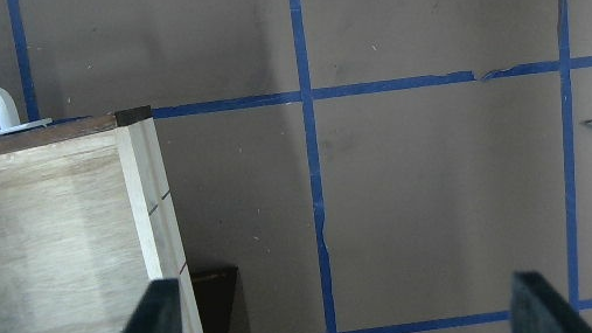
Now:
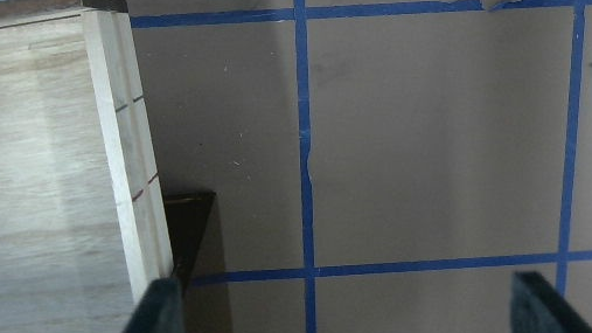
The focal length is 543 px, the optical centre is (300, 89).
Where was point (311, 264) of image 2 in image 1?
[333, 330]
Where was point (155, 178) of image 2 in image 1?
[185, 266]
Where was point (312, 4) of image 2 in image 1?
[317, 85]
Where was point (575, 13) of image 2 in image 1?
[561, 77]
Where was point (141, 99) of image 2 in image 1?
[168, 195]
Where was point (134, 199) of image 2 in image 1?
hidden
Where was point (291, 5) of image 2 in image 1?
[297, 88]
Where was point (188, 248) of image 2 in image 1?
[217, 328]
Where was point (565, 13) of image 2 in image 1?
[552, 78]
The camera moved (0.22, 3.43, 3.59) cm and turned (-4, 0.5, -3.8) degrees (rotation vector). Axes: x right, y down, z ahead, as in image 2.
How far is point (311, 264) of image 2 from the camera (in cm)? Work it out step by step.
In image 1: (333, 330)
Lens distortion: small
Corrected for the turn = (333, 330) rotated by (4, -0.5, 3.8) degrees = (313, 287)
Disparity in y = 287 - 264 = 23 px
Pixels from centre = 287 - 89 = 198 px
Depth = (focal length × move down - pixels from centre × move ahead) / disparity = (543 × 3.43 - 198 × 3.59) / 23 = (1862.49 - 710.82) / 23 = 1151.67 / 23 = 50.1 cm
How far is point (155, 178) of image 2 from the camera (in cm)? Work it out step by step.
In image 1: (185, 266)
Lens distortion: small
Corrected for the turn = (185, 266) rotated by (4, -0.5, 3.8) degrees = (172, 217)
Disparity in y = 217 - 178 = 39 px
Pixels from centre = 217 - 89 = 128 px
Depth = (focal length × move down - pixels from centre × move ahead) / disparity = (543 × 3.43 - 128 × 3.59) / 39 = (1862.49 - 459.52) / 39 = 1402.97 / 39 = 36.0 cm
